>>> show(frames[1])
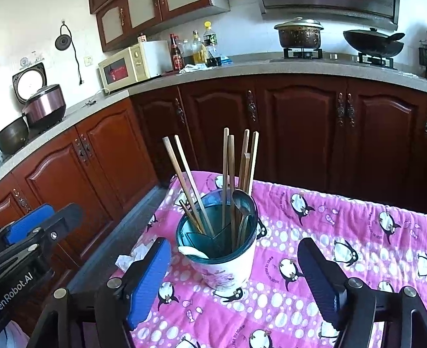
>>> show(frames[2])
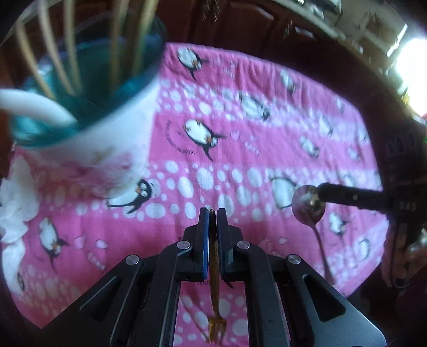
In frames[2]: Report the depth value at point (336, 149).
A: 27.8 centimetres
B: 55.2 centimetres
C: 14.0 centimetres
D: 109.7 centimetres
A
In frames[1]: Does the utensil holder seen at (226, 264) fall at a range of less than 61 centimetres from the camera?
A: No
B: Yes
B
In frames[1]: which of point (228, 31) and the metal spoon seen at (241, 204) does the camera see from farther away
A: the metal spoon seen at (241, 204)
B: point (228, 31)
B
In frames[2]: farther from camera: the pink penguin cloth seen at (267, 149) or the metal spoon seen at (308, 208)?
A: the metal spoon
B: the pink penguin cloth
B
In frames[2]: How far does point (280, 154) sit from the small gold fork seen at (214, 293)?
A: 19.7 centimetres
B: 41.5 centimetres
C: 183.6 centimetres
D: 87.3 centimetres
A
